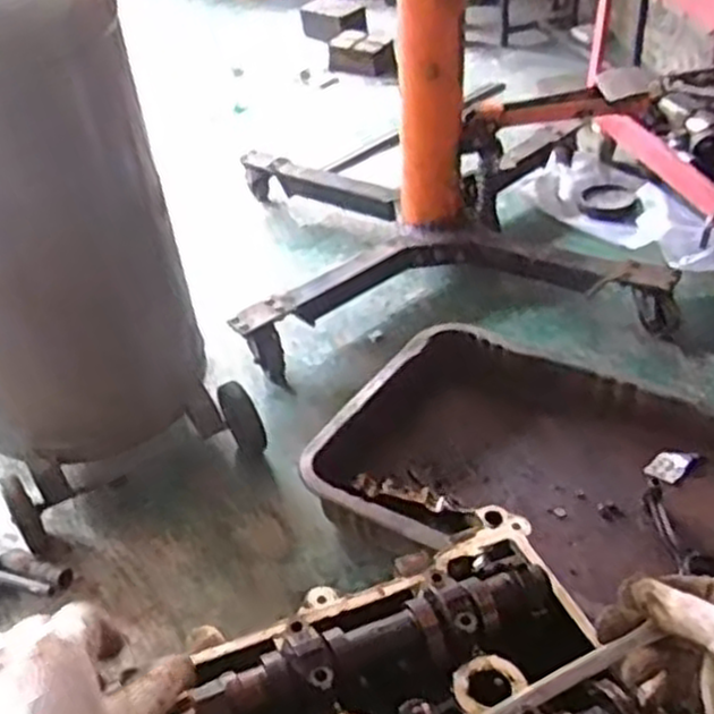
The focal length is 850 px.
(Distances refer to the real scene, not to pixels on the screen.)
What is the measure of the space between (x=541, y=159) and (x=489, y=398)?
83.0 cm

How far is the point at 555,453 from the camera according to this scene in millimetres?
1350

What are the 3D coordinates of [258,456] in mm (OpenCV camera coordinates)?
(-154, 164, 1352)

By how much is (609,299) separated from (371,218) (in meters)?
0.54

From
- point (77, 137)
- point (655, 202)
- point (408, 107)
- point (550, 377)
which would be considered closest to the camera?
point (77, 137)

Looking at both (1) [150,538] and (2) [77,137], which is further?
(1) [150,538]

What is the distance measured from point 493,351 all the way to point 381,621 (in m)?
1.01

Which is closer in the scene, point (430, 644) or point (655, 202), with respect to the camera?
point (430, 644)

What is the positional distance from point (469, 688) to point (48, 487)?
0.95 metres

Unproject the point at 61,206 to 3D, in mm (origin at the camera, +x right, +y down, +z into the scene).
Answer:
(-375, -183, 1143)

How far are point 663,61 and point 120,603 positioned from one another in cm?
221.4

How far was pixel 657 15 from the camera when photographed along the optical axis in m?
2.53

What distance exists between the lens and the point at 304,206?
78.96 inches

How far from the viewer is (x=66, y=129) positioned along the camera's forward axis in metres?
1.11

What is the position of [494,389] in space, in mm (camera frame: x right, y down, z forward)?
(241, 62, 1467)

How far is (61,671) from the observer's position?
34.0 cm

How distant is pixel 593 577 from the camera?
112.0 centimetres

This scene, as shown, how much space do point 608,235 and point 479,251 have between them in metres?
0.34

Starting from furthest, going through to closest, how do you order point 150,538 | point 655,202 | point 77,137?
1. point 655,202
2. point 150,538
3. point 77,137

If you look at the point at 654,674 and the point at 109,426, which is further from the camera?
the point at 109,426

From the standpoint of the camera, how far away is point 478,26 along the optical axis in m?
2.72

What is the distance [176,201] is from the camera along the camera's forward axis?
8.032 ft

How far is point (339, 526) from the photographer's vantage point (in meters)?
1.20
